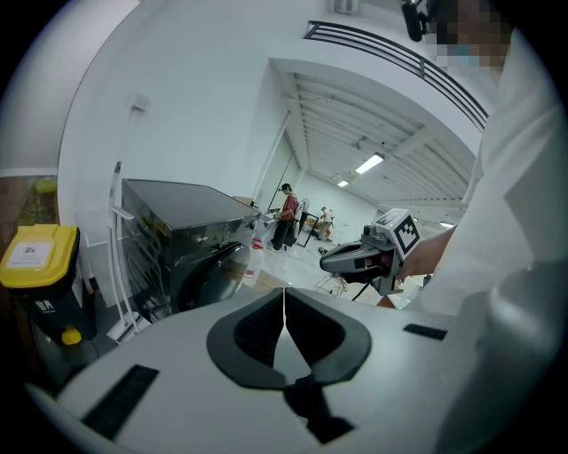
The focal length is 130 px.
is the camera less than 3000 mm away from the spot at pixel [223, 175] yep
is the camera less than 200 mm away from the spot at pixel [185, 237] nope
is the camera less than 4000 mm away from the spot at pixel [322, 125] yep
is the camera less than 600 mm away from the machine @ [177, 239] yep
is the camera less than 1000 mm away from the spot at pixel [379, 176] nope
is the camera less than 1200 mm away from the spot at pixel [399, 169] nope
